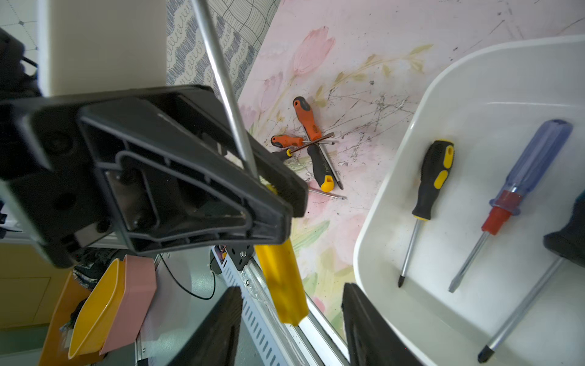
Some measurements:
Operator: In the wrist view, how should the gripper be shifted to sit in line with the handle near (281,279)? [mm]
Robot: 4 mm to the left / 8 mm up
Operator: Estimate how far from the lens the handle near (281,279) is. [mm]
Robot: around 93 mm
